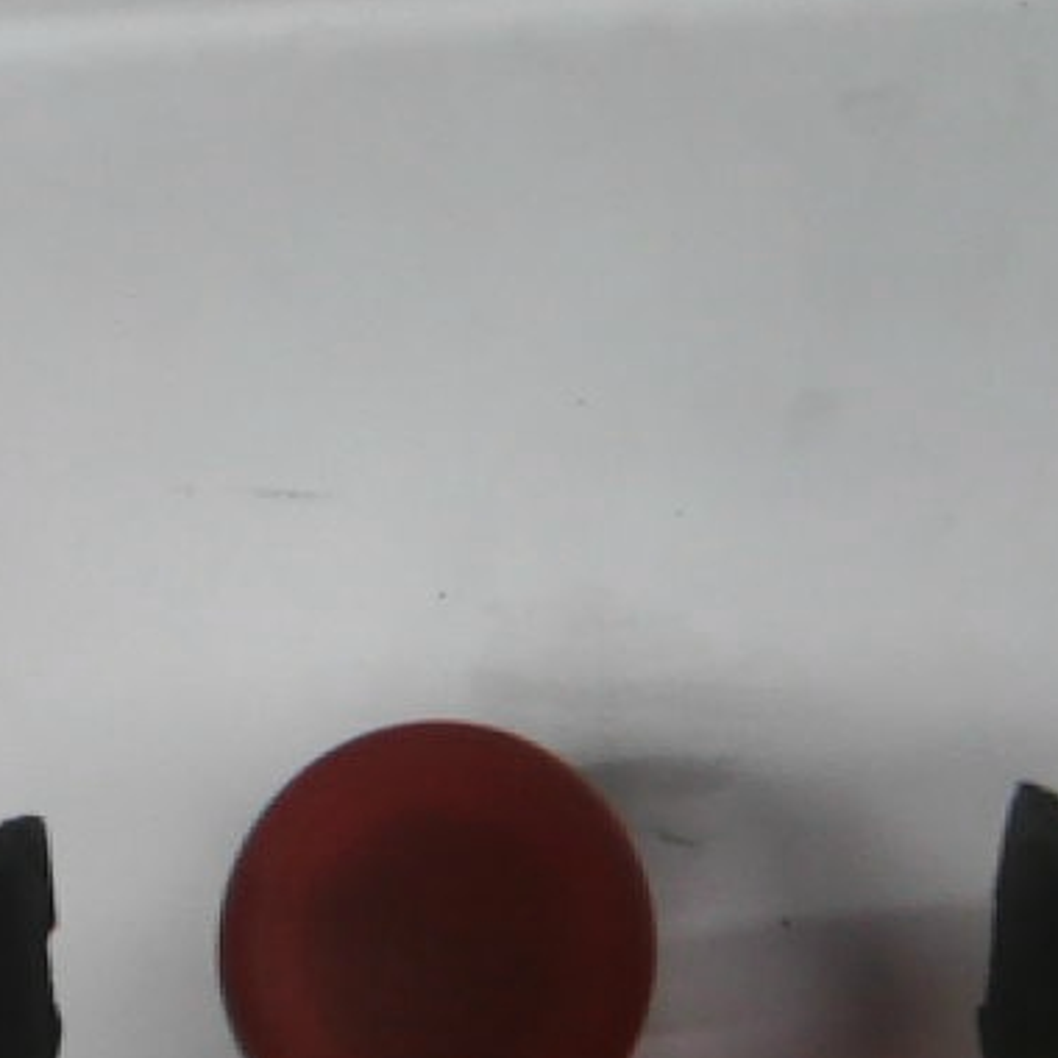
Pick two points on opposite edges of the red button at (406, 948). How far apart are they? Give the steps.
Physical size ≈ 3.8 cm
Endpoints: (221, 948), (652, 948)
Apparent size = 652 - 221 = 431 px
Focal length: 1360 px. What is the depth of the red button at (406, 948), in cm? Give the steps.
Distance = focal length * physical size / apparent size = 1360 * 3.8 / 431 = 12.0 cm
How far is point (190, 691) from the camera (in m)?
0.200
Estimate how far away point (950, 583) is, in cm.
20.5
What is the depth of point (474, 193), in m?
0.219
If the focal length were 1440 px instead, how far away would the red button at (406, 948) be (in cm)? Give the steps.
Distance = focal length * physical size / apparent size = 1440 * 3.8 / 431 = 12.7 cm
